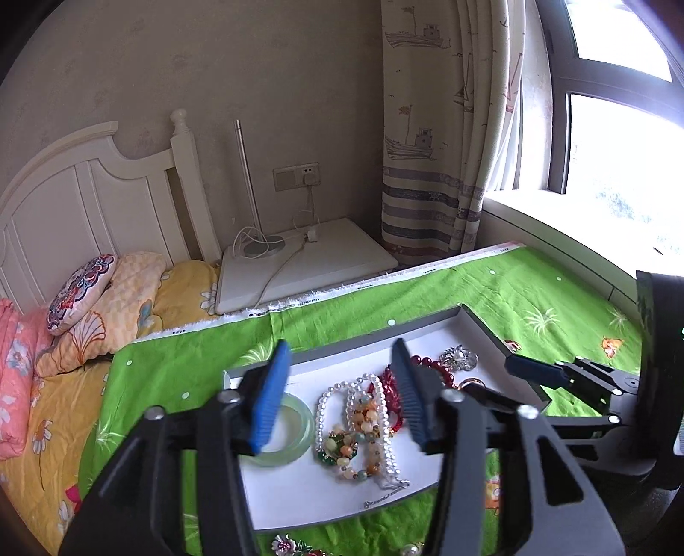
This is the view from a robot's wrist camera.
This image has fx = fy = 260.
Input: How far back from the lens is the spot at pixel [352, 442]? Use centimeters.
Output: Close to 19.5 centimeters.
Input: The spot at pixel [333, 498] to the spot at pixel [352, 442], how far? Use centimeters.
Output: Roughly 5.5 centimeters in a straight line.
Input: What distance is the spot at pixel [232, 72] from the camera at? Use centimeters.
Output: Around 63.3 centimeters.
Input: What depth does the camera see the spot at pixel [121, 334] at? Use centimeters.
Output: 50.6 centimeters from the camera.
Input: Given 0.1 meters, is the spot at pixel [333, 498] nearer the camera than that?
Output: No.
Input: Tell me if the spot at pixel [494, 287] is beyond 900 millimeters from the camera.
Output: No.
